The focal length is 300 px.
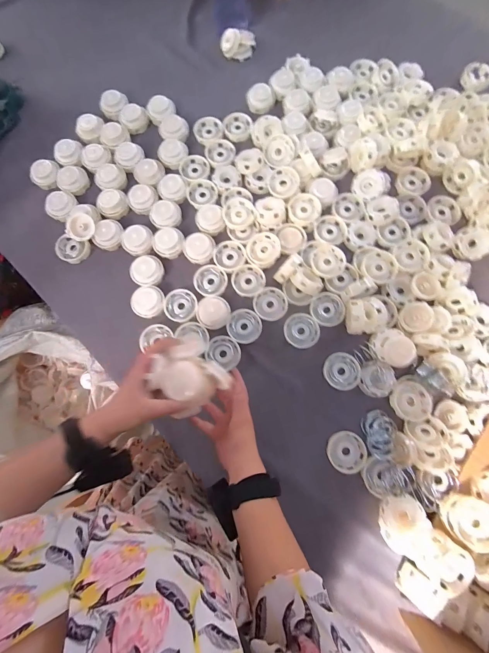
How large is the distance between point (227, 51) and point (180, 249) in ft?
1.591

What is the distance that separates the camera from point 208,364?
1.267 feet

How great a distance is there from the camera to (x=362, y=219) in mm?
570

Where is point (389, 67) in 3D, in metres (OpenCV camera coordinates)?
(0.315, -0.561, 0.644)

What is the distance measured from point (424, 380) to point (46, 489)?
544mm

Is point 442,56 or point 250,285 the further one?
point 442,56

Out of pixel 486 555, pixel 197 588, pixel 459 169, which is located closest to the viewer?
pixel 197 588

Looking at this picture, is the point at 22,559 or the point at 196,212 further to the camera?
the point at 196,212

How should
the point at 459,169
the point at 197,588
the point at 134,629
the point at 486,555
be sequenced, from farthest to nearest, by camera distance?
1. the point at 459,169
2. the point at 486,555
3. the point at 197,588
4. the point at 134,629

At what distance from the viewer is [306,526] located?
461mm

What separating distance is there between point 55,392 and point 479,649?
0.934m

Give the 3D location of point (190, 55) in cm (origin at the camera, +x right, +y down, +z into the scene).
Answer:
(-13.7, -69.0, 75.6)

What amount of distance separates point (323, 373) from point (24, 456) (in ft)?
1.426

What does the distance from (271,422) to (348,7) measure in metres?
1.017

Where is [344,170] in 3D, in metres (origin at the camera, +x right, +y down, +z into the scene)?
(0.200, -0.312, 0.594)

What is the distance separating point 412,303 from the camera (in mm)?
519

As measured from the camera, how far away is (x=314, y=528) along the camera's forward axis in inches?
18.08

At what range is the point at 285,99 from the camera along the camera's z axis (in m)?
0.642

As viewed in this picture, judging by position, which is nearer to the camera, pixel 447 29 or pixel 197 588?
pixel 197 588

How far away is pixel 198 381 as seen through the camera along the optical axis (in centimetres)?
37.2

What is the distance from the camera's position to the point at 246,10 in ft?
2.272

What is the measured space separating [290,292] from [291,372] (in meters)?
0.150

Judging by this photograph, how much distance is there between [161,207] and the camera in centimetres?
57.3
